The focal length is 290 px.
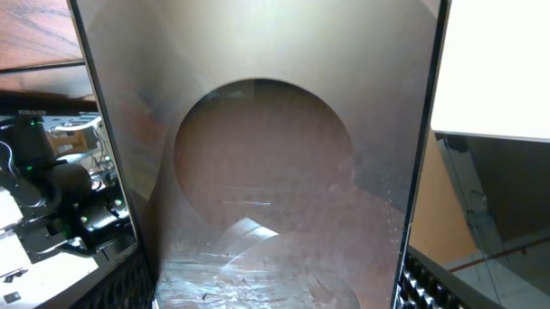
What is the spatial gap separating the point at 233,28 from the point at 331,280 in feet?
0.237

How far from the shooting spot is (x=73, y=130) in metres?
0.514

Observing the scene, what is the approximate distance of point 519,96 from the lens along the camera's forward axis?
0.524 meters

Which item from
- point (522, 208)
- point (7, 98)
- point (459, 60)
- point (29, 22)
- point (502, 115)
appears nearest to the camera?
point (29, 22)

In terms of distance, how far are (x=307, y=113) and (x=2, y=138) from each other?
47.1cm

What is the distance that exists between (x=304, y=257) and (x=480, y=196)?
108.5cm

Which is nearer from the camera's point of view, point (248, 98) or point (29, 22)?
point (248, 98)

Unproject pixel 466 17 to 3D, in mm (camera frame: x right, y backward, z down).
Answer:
(388, -584, -278)

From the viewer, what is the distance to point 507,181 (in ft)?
2.901

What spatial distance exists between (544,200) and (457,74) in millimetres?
470

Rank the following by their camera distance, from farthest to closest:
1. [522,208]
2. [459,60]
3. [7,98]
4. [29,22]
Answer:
[522,208]
[459,60]
[7,98]
[29,22]

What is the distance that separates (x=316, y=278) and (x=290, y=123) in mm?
48

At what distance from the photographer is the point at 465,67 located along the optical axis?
64.6 cm

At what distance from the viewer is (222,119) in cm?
7.1

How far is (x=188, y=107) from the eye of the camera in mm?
71

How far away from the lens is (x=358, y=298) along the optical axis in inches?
3.44

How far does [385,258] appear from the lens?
81 millimetres

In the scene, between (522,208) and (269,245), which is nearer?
(269,245)

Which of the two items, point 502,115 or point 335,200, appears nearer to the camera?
point 335,200

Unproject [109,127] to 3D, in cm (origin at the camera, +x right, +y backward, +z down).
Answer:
(-4.1, -7.4, -0.7)

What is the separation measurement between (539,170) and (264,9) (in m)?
1.047

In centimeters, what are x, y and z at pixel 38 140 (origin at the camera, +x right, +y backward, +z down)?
(-32.1, -40.0, -1.9)

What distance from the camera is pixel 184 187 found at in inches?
3.07
